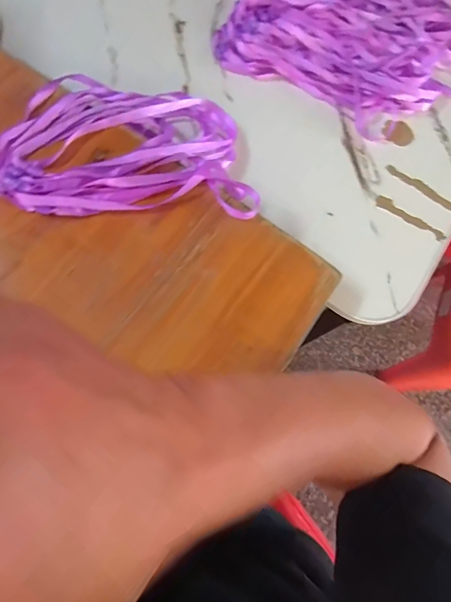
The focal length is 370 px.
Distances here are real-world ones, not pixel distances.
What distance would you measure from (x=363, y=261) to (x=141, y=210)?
0.835ft

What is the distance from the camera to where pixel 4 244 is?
0.350m

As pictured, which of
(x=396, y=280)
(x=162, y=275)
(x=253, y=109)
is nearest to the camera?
(x=162, y=275)

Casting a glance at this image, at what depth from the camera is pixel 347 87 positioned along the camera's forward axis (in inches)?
18.62

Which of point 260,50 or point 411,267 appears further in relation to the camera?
point 260,50

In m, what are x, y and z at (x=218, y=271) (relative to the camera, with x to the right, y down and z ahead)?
(-0.007, -0.030, 0.360)

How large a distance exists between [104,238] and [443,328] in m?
0.789

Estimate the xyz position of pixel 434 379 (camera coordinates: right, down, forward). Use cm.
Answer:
(47.3, 17.5, 85.6)

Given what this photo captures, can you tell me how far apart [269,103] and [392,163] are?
0.174m

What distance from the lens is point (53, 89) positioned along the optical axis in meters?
0.401

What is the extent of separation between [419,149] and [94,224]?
41.0 cm

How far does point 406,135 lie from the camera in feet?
1.541

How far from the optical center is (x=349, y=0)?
0.507m

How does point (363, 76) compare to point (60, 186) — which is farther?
point (363, 76)

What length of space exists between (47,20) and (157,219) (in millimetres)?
384

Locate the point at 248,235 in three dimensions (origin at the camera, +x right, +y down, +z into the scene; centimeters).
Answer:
(2.3, -6.7, 37.2)

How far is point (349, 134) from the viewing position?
463 millimetres

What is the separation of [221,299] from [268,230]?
0.087 m

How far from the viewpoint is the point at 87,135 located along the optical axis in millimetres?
390

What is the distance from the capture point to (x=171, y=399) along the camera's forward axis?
4.84 inches

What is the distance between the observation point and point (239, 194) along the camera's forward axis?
1.251 ft

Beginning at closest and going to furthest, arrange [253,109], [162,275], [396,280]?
[162,275] < [396,280] < [253,109]

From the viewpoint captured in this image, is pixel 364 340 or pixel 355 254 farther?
pixel 364 340
